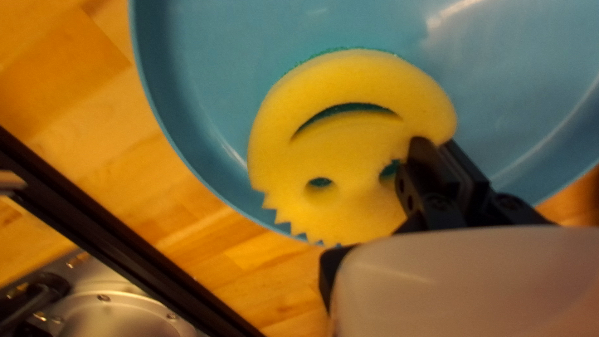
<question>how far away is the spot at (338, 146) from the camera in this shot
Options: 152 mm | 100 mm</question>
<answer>152 mm</answer>
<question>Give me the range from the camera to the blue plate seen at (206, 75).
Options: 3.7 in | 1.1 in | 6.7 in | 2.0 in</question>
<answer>6.7 in</answer>
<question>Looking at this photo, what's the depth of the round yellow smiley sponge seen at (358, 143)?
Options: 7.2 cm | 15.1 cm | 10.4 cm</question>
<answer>15.1 cm</answer>
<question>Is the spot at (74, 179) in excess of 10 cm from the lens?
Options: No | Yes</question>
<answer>Yes</answer>
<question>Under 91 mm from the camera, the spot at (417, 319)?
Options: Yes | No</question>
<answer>Yes</answer>
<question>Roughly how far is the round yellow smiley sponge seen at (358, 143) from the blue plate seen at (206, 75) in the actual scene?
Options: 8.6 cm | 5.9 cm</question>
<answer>8.6 cm</answer>
